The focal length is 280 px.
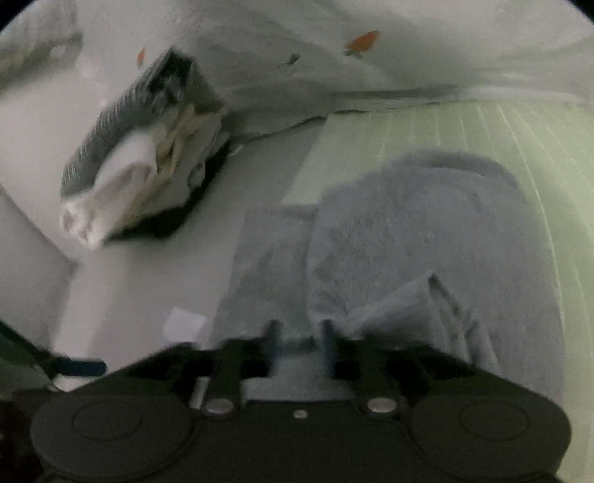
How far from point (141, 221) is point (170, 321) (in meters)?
0.222

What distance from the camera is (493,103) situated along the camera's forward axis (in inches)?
12.98

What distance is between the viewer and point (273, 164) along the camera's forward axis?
0.419 meters

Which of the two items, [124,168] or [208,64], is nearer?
[124,168]

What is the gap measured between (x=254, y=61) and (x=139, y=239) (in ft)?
1.240

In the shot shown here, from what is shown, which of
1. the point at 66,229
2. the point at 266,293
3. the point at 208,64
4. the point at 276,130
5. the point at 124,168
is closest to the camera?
the point at 266,293

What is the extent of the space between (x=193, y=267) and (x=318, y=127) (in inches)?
12.38

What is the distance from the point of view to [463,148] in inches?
11.20

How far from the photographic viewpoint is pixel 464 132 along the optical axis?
0.304 m

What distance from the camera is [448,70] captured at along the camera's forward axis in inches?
12.82

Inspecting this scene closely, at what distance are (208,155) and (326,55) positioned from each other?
0.852 feet

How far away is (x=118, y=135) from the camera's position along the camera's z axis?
0.292 meters

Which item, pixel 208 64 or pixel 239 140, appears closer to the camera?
pixel 208 64

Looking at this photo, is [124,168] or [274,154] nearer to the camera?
[124,168]

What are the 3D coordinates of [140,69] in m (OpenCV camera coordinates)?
(-0.369, -0.429, 0.440)

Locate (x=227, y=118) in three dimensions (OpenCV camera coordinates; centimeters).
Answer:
(-15.7, -28.9, 50.8)

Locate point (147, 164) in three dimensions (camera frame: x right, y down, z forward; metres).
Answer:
(-0.194, -0.117, 0.292)

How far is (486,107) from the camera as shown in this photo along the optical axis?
0.327m

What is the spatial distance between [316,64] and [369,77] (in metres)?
0.090

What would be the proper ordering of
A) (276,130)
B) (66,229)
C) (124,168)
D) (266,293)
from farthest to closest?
(276,130) → (66,229) → (124,168) → (266,293)

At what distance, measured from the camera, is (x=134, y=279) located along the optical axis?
373 mm

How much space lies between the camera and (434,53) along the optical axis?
1.002 ft

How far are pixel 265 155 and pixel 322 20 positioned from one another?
251 mm
